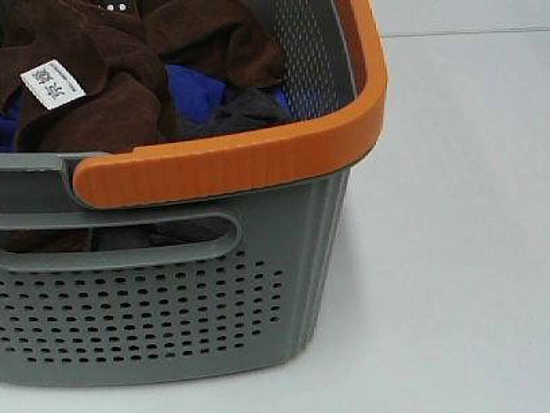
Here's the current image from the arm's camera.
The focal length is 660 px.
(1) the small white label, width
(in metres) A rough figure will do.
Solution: Around 0.03m.
